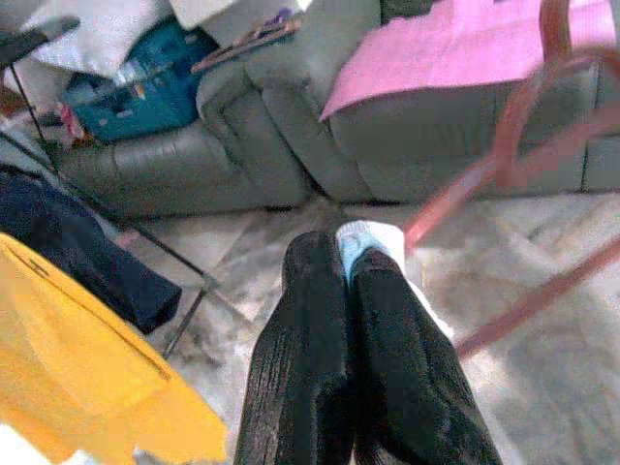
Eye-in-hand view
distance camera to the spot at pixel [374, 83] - 0.868 m
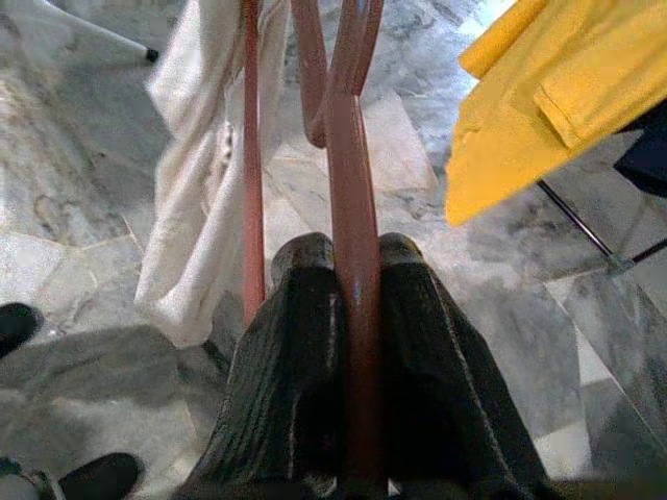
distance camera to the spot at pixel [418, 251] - 0.080 m
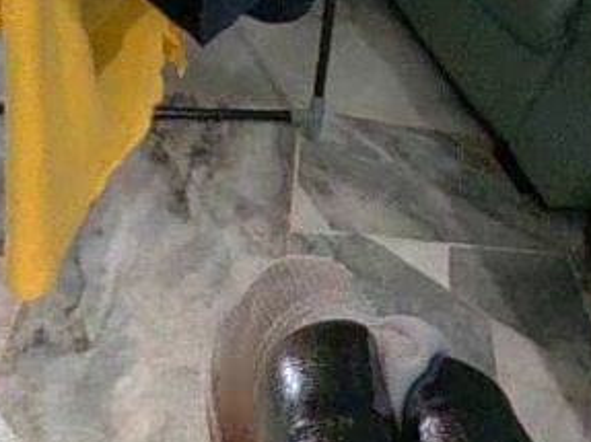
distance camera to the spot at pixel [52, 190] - 0.712 m
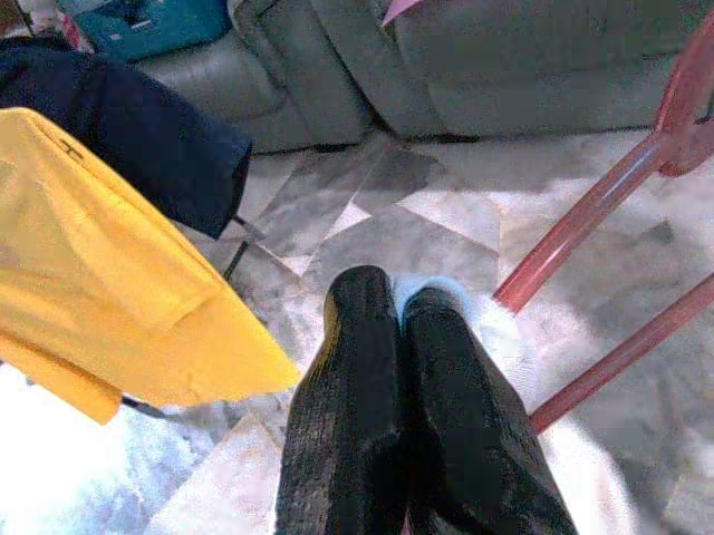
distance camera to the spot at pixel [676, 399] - 0.671 m
